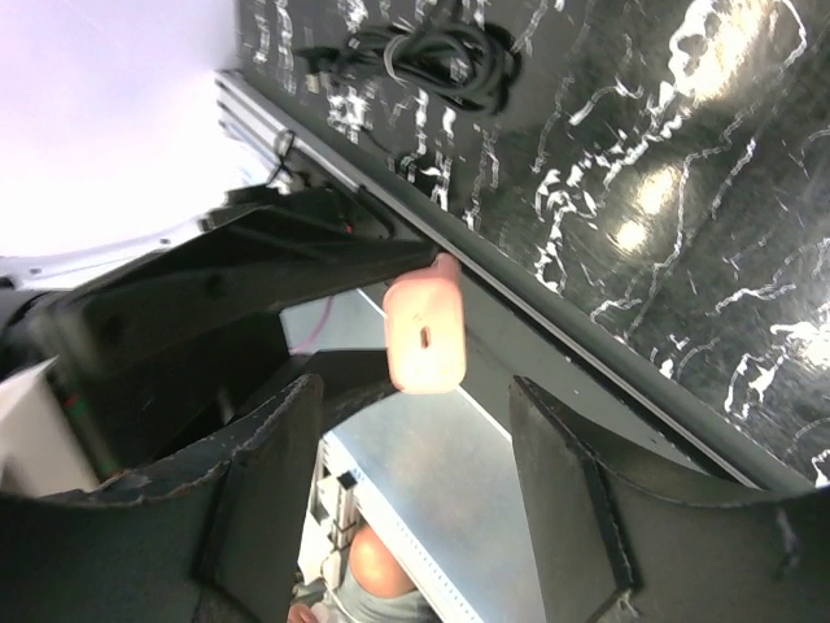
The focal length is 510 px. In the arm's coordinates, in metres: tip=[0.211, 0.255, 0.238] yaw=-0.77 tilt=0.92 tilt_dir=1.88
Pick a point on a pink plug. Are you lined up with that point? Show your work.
Pink plug: at (422, 304)
Spot straight below the gripper: (726, 223)
Gap right in the image ≈ -0.026 m
Gap up in the image ≈ 0.007 m, ignoring height (the point only appears below the landing spot because of the viewpoint)
Image right, in the arm's axes = (cos(yaw), sin(yaw)) = (cos(-0.77), sin(-0.77)) = (0.718, -0.696)
Image up, in the arm's axes = (-sin(yaw), cos(yaw)) = (0.696, 0.718)
Move = gap right * image right + gap up * image up = -0.026 * (0.718, -0.696) + 0.007 * (0.696, 0.718) = (-0.014, 0.023) m
Goal = tip + move = (0.211, 0.255) + (-0.014, 0.023) = (0.197, 0.278) m
Length of the move = sqrt((-0.014)^2 + 0.023^2) = 0.027 m
Lined up (within 0.02 m)? 0.027 >= 0.02, so no
